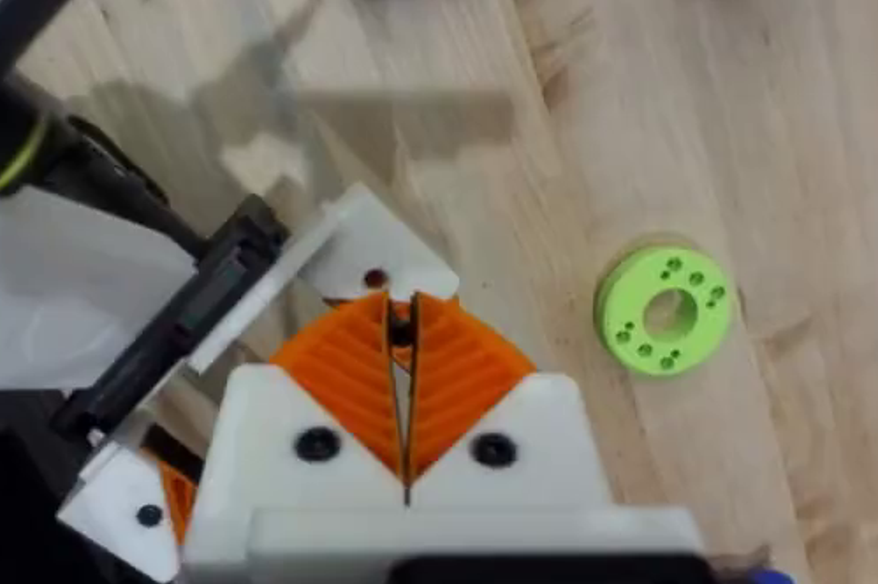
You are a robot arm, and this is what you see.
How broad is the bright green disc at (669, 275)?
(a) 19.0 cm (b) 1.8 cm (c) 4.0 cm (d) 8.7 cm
d

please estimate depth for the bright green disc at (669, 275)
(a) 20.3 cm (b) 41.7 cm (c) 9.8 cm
b

